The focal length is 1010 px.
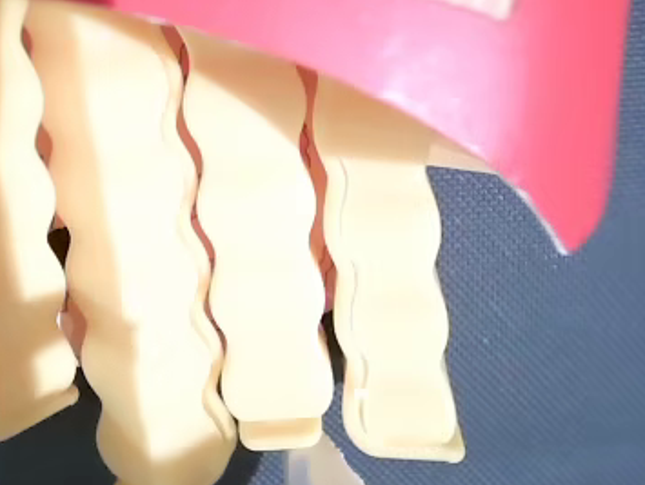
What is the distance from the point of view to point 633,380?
0.457ft

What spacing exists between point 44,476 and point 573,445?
0.252 ft

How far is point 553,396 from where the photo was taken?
0.139m

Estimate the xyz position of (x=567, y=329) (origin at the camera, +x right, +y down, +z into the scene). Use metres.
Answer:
(0.034, 0.012, 0.136)

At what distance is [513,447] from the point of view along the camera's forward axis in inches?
5.53

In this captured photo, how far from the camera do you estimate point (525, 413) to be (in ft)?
0.456

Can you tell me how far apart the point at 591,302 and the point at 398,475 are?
37mm

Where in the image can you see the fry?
(133, 296)

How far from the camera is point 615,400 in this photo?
0.459ft

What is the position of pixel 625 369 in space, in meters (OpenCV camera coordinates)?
(0.044, 0.019, 0.139)

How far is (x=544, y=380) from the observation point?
138 mm

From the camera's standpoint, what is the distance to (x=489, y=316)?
0.134 meters

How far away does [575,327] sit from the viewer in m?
0.136
